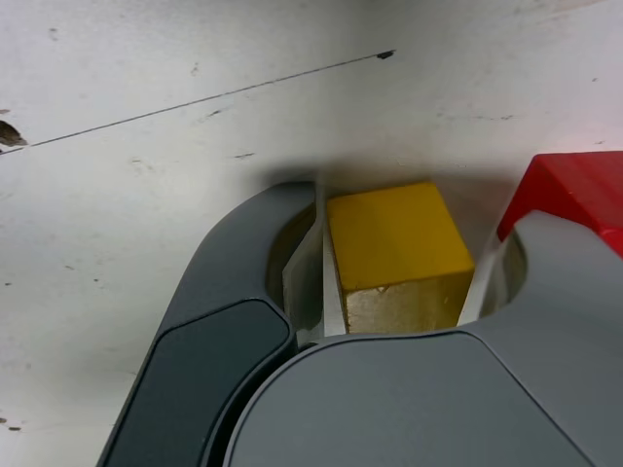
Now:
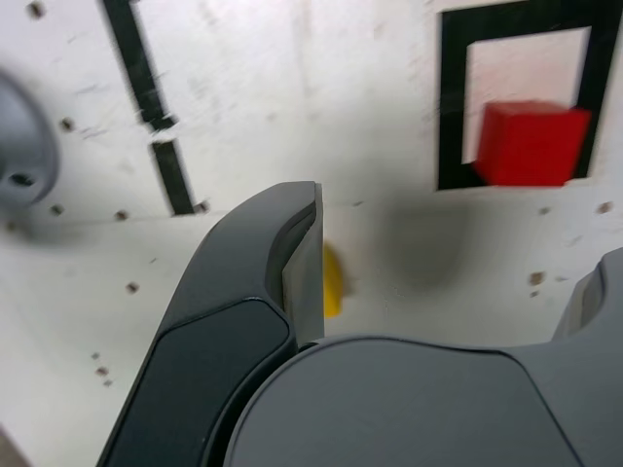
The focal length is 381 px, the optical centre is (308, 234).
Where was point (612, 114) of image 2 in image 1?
out of view
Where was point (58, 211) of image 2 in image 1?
out of view
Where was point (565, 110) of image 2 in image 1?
out of view
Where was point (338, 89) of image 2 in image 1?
out of view
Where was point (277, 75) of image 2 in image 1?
out of view
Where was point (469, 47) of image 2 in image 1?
out of view
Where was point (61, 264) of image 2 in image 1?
out of view
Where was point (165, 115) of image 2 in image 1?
out of view
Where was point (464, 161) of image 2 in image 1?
out of view
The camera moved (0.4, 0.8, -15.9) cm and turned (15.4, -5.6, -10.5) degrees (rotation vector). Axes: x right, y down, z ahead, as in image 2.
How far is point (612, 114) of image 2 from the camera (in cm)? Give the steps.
In image 1: out of view, so can't triangulate
Depth by eye ≈ 22.0 cm
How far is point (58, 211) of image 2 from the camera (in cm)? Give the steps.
In image 1: out of view, so can't triangulate
Depth by eye ≈ 28.9 cm
